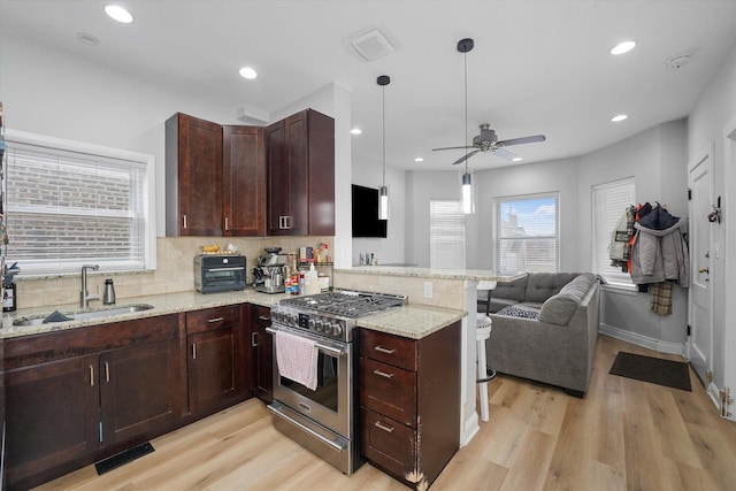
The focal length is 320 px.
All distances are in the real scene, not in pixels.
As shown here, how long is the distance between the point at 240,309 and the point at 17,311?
1430 mm

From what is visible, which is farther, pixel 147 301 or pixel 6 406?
pixel 147 301

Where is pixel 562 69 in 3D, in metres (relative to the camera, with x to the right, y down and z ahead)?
(1.68, -1.52, 2.80)

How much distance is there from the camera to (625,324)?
4551mm

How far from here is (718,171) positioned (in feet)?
9.24

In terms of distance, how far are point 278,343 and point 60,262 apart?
1804mm

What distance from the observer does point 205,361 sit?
2.49 meters

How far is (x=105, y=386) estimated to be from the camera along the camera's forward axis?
2039 millimetres

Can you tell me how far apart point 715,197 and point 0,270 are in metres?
5.02

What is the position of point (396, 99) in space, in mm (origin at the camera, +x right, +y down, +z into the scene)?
(293, -1519, 3377)

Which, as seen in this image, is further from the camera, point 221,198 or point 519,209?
point 519,209

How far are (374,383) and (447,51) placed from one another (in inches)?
97.1

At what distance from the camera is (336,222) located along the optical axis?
3.00m

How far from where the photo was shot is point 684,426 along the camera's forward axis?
95.3 inches

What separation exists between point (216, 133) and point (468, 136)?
3203 millimetres

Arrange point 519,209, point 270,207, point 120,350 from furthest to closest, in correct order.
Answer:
point 519,209
point 270,207
point 120,350

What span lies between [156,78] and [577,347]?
4389mm

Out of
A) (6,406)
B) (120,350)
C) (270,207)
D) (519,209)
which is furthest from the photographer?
(519,209)

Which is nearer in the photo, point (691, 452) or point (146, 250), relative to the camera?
point (691, 452)

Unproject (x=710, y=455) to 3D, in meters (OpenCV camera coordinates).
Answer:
(2.19, 1.35, 2.08)

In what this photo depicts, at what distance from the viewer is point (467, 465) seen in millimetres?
2016

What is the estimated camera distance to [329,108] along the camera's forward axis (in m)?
3.04

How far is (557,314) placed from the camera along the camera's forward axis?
298cm
